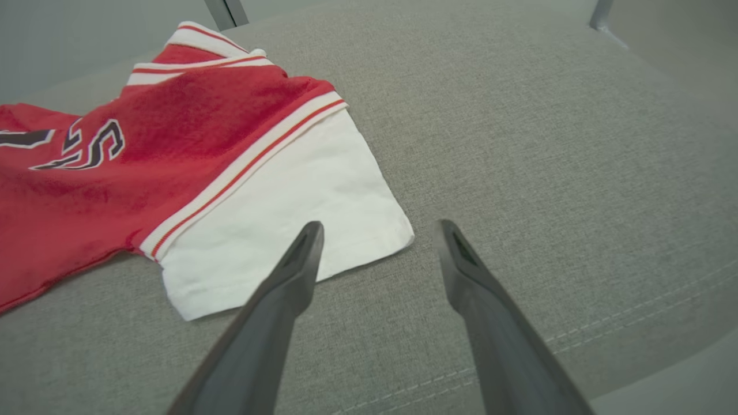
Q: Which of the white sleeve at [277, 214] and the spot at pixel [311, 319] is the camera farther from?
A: Between the white sleeve at [277, 214] and the spot at pixel [311, 319], the greater distance from the camera belongs to the white sleeve at [277, 214].
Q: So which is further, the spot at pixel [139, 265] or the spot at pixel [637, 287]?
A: Seen from the camera, of the spot at pixel [139, 265] and the spot at pixel [637, 287] the further one is the spot at pixel [139, 265].
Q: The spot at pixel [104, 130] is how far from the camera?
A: In camera coordinates, the spot at pixel [104, 130] has a depth of 19.2 centimetres.
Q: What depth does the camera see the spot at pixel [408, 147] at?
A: The estimated depth of the spot at pixel [408, 147] from the camera is 19.5 centimetres.
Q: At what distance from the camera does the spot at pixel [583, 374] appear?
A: Judging by eye, the spot at pixel [583, 374] is 13.6 centimetres from the camera.
